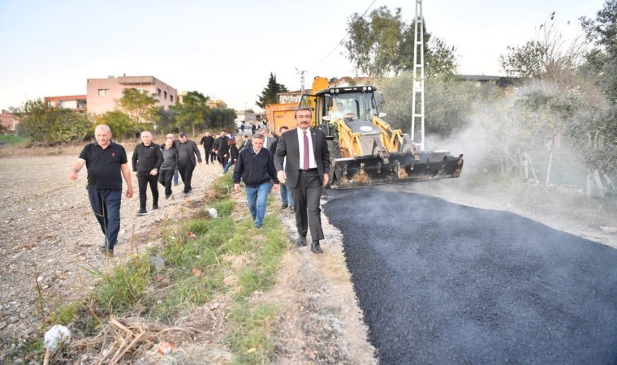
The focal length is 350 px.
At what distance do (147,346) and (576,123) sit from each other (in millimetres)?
7542

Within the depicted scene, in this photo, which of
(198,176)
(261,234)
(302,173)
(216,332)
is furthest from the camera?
(198,176)

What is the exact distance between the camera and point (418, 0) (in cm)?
1046

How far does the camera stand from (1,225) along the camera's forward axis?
6852 millimetres

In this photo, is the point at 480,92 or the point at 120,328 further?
the point at 480,92

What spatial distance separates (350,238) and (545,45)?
1136 cm

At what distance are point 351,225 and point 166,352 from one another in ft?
11.7

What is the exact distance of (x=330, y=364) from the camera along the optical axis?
2.44 m

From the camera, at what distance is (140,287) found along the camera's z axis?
3.59 metres

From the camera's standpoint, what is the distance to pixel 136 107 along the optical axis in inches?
1391

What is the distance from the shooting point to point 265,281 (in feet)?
12.2

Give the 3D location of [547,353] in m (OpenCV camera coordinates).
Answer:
(1.71, 1.22, 2.48)

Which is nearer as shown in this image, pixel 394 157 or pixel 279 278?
pixel 279 278

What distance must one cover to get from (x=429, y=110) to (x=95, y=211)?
11485 mm

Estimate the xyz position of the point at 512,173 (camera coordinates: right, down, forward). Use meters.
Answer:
(5.12, -0.23, 8.68)

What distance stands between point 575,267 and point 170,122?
144 feet

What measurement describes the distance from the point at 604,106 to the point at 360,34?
92.0 ft

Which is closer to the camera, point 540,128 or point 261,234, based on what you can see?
point 261,234

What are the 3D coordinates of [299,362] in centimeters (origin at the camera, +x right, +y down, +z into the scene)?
(-7, 128, 247)

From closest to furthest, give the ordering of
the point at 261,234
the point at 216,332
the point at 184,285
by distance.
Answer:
the point at 216,332 → the point at 184,285 → the point at 261,234

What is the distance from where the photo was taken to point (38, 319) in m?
3.27

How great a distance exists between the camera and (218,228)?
5762 millimetres

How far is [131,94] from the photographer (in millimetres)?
35031
